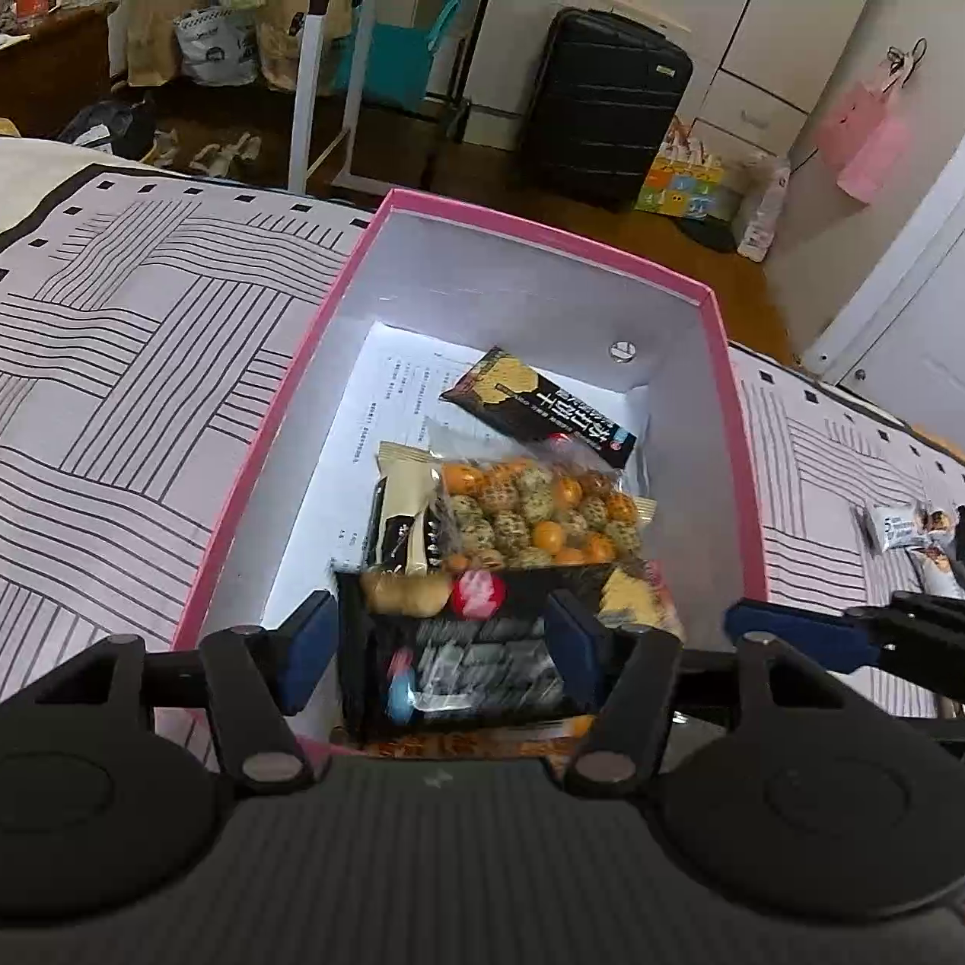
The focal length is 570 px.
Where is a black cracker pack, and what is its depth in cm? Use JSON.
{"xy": [543, 408], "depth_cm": 35.6}
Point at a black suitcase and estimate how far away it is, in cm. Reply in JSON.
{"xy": [604, 107], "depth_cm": 117.0}
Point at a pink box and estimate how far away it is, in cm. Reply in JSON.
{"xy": [313, 338], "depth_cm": 24.0}
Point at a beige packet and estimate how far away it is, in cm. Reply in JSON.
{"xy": [406, 511], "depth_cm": 27.9}
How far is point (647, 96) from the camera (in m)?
1.120
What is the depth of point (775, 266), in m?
1.441
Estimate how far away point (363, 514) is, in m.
0.308
